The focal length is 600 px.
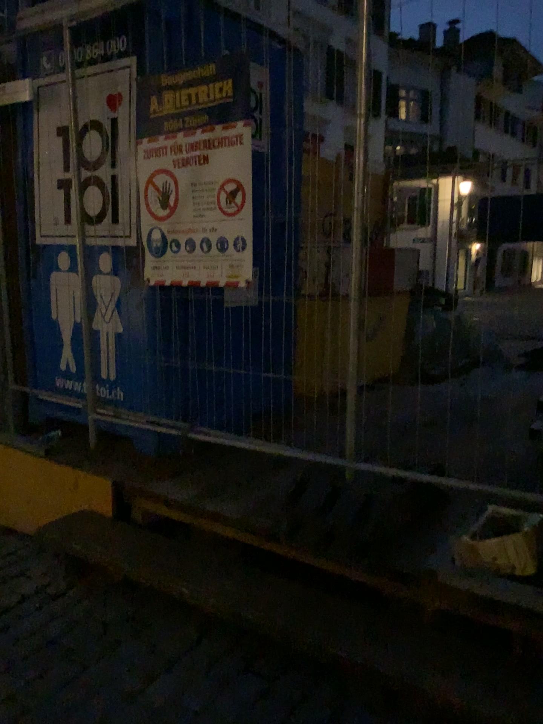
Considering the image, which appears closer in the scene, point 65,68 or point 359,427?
point 359,427

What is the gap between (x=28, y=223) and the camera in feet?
11.0

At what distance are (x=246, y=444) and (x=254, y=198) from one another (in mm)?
1554

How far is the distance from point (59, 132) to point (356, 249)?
185 cm

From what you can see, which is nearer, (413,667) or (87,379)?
(413,667)

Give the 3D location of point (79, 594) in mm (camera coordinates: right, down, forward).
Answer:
(-834, 1047, 2627)

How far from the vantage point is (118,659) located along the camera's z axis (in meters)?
2.17

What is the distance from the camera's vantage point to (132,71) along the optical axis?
265cm

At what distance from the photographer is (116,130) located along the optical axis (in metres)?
2.80

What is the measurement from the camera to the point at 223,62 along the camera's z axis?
2270 mm

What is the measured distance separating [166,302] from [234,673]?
5.03ft

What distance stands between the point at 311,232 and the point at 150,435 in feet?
4.54

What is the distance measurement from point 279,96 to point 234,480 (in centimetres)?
201

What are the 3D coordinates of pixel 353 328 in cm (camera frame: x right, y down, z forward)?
(29, -9, 210)

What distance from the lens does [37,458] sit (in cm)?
319

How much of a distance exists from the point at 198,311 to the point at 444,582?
1.51m

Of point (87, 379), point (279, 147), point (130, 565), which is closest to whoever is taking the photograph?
point (130, 565)

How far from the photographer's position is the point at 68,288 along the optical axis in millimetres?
3158

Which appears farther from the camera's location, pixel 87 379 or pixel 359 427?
pixel 87 379

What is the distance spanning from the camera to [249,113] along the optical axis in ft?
7.38

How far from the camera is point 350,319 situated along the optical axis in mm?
2098

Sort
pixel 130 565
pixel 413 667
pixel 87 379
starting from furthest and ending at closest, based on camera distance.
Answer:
pixel 87 379
pixel 130 565
pixel 413 667

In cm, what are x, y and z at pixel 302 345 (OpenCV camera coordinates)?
(12, -3, 224)
